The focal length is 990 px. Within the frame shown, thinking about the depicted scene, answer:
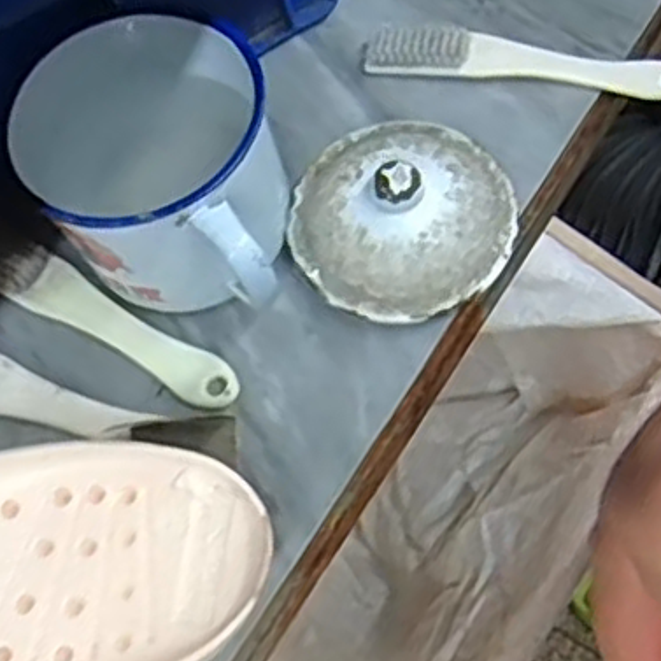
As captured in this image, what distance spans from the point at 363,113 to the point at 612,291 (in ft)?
1.537

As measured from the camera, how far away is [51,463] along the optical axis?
1.370 feet

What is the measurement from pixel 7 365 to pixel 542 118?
27.7cm

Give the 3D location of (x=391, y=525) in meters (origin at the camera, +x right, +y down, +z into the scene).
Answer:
(0.071, 0.217, 1.143)

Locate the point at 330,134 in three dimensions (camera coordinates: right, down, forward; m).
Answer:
(0.000, -0.099, 0.490)

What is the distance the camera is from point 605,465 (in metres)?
0.852

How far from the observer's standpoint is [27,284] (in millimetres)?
470

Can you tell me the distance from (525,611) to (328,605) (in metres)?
0.351

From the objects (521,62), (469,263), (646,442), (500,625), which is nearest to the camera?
(646,442)

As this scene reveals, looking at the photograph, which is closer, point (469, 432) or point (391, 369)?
point (391, 369)

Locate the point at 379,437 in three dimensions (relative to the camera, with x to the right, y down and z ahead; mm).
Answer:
(22, 46, 433)

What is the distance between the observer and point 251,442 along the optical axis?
1.416 ft

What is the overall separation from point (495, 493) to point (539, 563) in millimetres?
129

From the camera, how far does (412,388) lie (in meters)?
0.441

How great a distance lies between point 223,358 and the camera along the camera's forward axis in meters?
0.451

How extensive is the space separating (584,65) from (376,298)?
0.551 ft

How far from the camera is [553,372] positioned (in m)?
1.039

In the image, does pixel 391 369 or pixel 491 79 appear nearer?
pixel 391 369

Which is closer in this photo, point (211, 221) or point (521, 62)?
point (211, 221)

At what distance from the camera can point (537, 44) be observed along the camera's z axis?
19.67 inches

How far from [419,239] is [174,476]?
0.140 m

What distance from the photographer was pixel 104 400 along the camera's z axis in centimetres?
45.1

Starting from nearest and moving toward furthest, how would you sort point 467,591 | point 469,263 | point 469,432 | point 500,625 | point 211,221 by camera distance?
point 211,221 → point 469,263 → point 500,625 → point 467,591 → point 469,432
